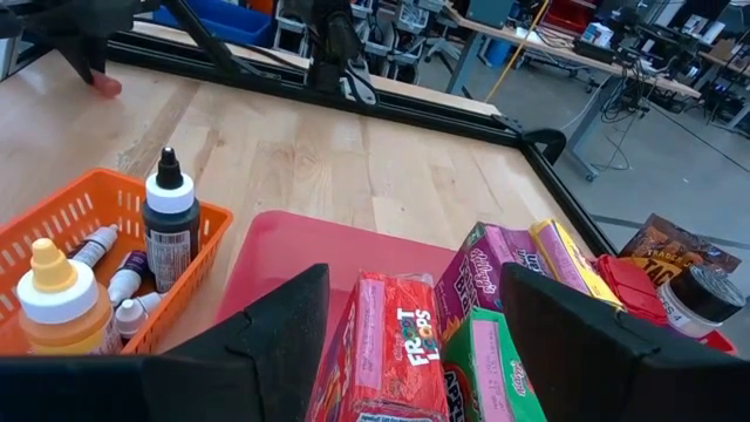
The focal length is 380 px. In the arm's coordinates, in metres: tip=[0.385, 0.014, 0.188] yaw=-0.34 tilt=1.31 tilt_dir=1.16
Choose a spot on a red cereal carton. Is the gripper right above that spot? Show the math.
Red cereal carton: at (379, 382)
Spot straight below the gripper: (360, 396)
Offset right in the image ≈ 0.007 m
Offset up in the image ≈ 0.007 m
Image right, in the arm's axes = (cos(yaw), sin(yaw)) = (cos(-0.34), sin(-0.34)) = (0.943, -0.333)
Image up, in the arm's axes = (-sin(yaw), cos(yaw)) = (0.333, 0.943)
Move = offset right × image right + offset up × image up = 0.007 × (0.943, -0.333) + 0.007 × (0.333, 0.943) = (0.009, 0.004) m
Target = tip + move = (0.385, 0.014) + (0.009, 0.004) = (0.394, 0.018) m
Length of the move = √(0.009² + 0.004²) = 0.010 m
Lined up (within 0.02 m)? 0.010 < 0.02, so yes
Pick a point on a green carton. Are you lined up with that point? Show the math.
Green carton: at (488, 386)
Spot straight below the gripper: (360, 396)
Offset right in the image ≈ 0.059 m
Offset up in the image ≈ 0.014 m
Image right, in the arm's axes = (cos(yaw), sin(yaw)) = (cos(-0.34), sin(-0.34)) = (0.943, -0.333)
Image up, in the arm's axes = (-sin(yaw), cos(yaw)) = (0.333, 0.943)
Move = offset right × image right + offset up × image up = 0.059 × (0.943, -0.333) + 0.014 × (0.333, 0.943) = (0.060, -0.006) m
Target = tip + move = (0.385, 0.014) + (0.060, -0.006) = (0.445, 0.008) m
Length of the move = √(0.060² + (-0.006)²) = 0.060 m
Lined up (within 0.02 m)? 0.060 ≥ 0.02, so no
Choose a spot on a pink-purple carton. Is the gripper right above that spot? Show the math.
Pink-purple carton: at (496, 245)
Spot straight below the gripper: (360, 396)
Offset right in the image ≈ 0.083 m
Offset up in the image ≈ 0.107 m
Image right, in the arm's axes = (cos(yaw), sin(yaw)) = (cos(-0.34), sin(-0.34)) = (0.943, -0.333)
Image up, in the arm's axes = (-sin(yaw), cos(yaw)) = (0.333, 0.943)
Move = offset right × image right + offset up × image up = 0.083 × (0.943, -0.333) + 0.107 × (0.333, 0.943) = (0.114, 0.073) m
Target = tip + move = (0.385, 0.014) + (0.114, 0.073) = (0.499, 0.087) m
Length of the move = √(0.114² + 0.073²) = 0.135 m
Lined up (within 0.02 m)? 0.135 ≥ 0.02, so no
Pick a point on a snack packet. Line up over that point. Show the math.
Snack packet: at (665, 247)
Spot straight below the gripper: (360, 396)
Offset right in the image ≈ 0.284 m
Offset up in the image ≈ 0.185 m
Image right, in the arm's axes = (cos(yaw), sin(yaw)) = (cos(-0.34), sin(-0.34)) = (0.943, -0.333)
Image up, in the arm's axes = (-sin(yaw), cos(yaw)) = (0.333, 0.943)
Move = offset right × image right + offset up × image up = 0.284 × (0.943, -0.333) + 0.185 × (0.333, 0.943) = (0.329, 0.080) m
Target = tip + move = (0.385, 0.014) + (0.329, 0.080) = (0.714, 0.094) m
Length of the move = √(0.329² + 0.080²) = 0.339 m
Lined up before the move (within 0.02 m)? 0.339 ≥ 0.02, so no
